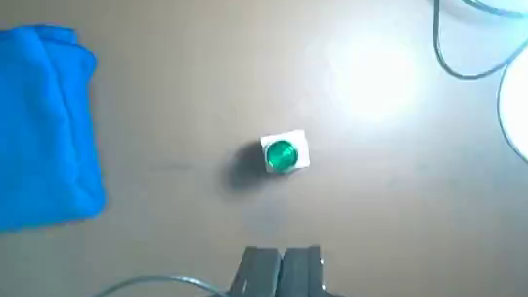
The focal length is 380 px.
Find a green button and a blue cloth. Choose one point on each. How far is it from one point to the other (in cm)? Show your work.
Green button: pixel (282, 155), depth ≈ 28.1 cm
Blue cloth: pixel (34, 125), depth ≈ 32.8 cm
Gap across the image ≈ 22.2 cm
Depth gap = 32.8 - 28.1 = 4.7 cm
Distance = √(gap across the image² + depth gap²) = √(22.2² + 4.7²) = 22.7 cm
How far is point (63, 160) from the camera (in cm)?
33.1
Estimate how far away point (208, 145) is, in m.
0.36
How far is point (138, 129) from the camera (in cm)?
35.9
